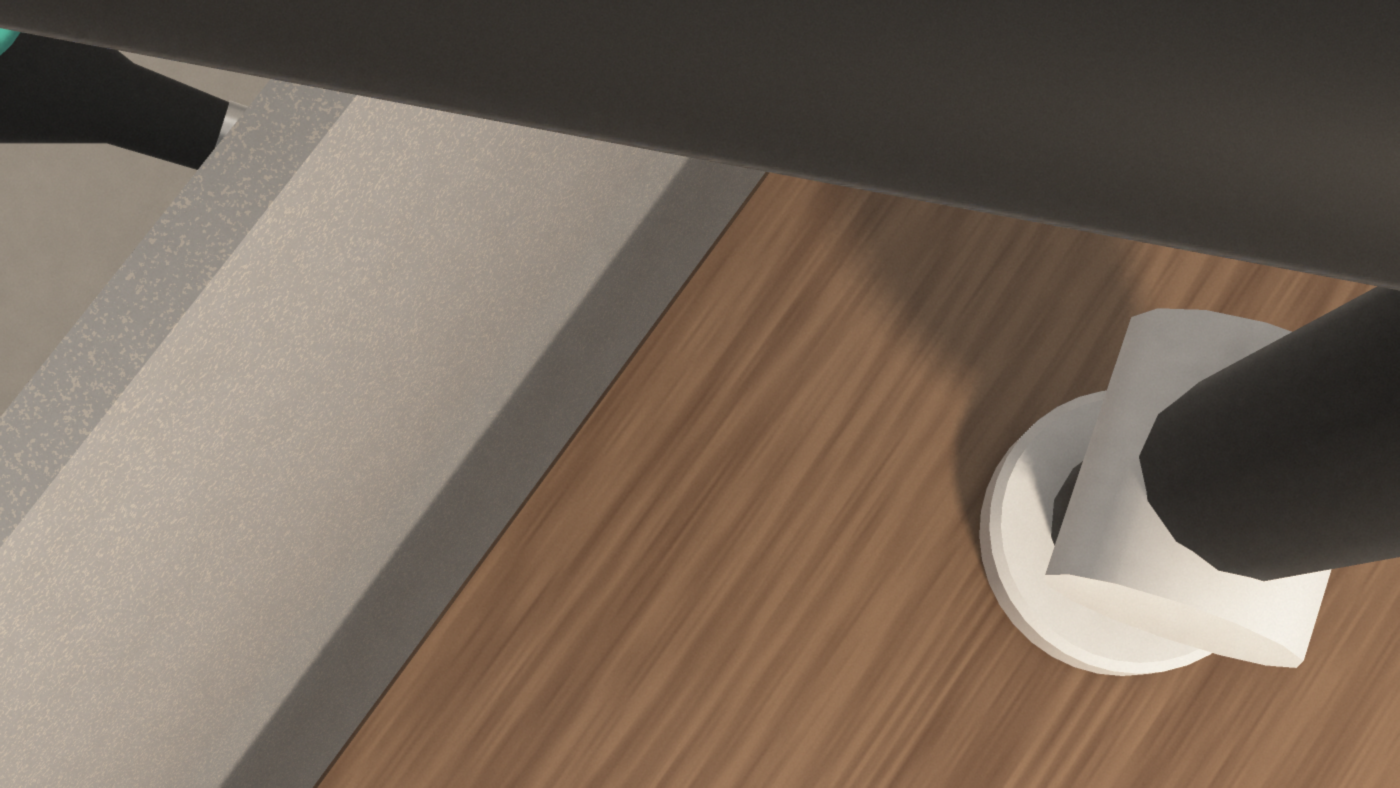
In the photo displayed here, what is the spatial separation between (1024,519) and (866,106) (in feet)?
1.510

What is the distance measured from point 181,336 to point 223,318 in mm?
18

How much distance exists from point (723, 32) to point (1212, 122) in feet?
0.240

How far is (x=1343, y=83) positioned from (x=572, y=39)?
0.378 ft

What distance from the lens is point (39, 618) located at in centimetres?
46.1

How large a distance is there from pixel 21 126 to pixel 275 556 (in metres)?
0.183

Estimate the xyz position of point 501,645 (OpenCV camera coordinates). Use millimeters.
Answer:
(-82, 104, 730)

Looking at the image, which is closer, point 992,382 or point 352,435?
point 352,435

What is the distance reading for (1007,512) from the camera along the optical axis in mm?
704

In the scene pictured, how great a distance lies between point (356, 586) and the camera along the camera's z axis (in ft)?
2.478

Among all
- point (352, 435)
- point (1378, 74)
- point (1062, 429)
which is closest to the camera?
point (1378, 74)

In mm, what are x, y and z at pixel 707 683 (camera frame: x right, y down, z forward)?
(3, 120, 726)

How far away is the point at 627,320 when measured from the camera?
92.7cm

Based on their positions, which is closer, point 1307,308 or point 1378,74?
point 1378,74

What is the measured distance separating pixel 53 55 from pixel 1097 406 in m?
0.421

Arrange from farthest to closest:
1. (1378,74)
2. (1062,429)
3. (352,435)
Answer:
1. (1062,429)
2. (352,435)
3. (1378,74)

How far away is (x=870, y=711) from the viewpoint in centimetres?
72.4

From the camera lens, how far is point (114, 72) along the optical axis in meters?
0.646

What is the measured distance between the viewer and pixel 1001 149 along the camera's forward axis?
0.261 metres

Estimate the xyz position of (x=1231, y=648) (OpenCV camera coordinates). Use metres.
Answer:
(0.179, 0.086, 0.593)

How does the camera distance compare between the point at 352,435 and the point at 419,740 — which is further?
the point at 419,740

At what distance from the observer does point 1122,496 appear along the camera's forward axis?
56.5 centimetres

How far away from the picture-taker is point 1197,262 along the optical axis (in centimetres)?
75.9
